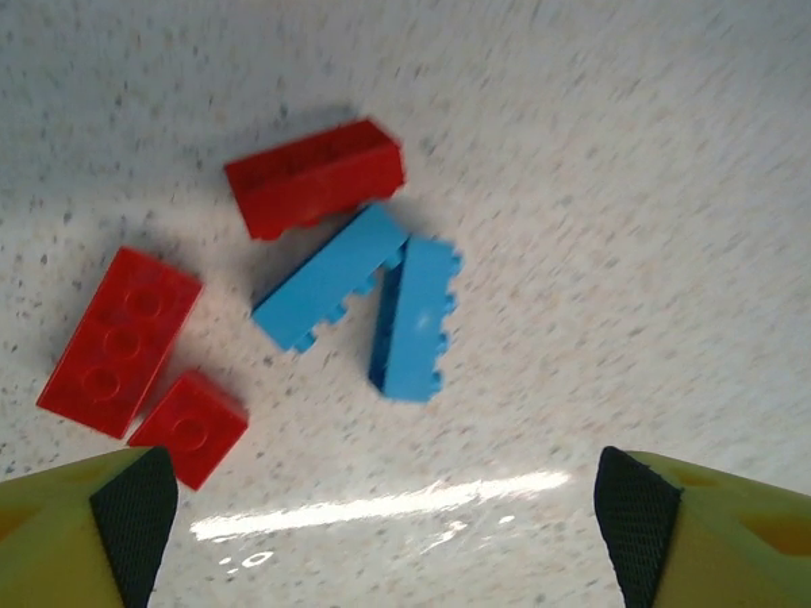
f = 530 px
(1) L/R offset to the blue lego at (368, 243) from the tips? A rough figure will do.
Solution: 7 mm left
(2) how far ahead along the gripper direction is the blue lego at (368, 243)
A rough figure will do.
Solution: 115 mm
